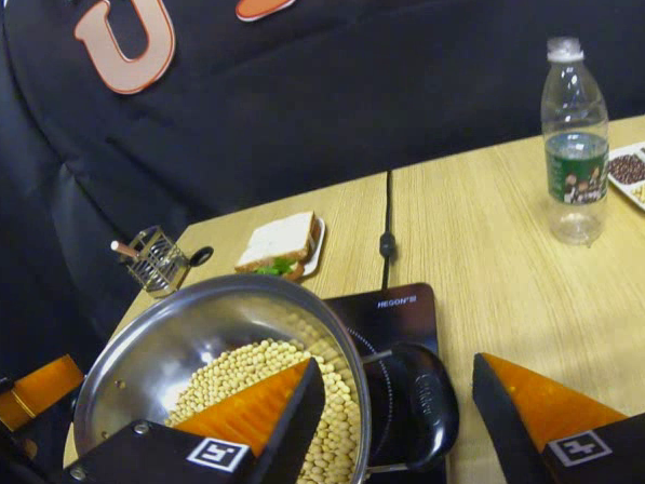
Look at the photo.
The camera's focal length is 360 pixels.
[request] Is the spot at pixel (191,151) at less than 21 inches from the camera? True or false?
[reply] False.
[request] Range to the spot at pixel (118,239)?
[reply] ~35.2 inches.
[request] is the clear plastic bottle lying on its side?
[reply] no, it's upright
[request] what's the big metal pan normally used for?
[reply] cooking or frying food
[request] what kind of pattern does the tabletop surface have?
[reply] light wood grain
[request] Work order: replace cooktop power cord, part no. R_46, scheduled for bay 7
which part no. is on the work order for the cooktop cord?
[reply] R_46
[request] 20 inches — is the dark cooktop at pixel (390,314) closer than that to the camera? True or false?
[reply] True.
